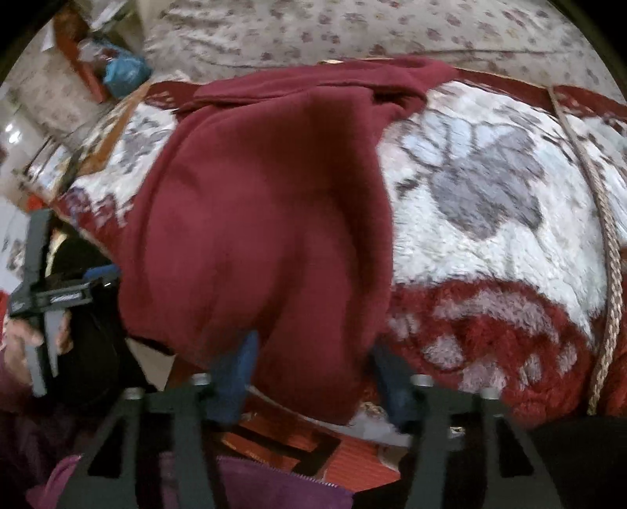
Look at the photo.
The point at column 374, row 347 lies at roughly 10 cm from the camera.
The point at column 350, row 289 lies at roughly 12 cm from the camera.
The point at column 298, row 181 lies at roughly 15 cm from the camera.
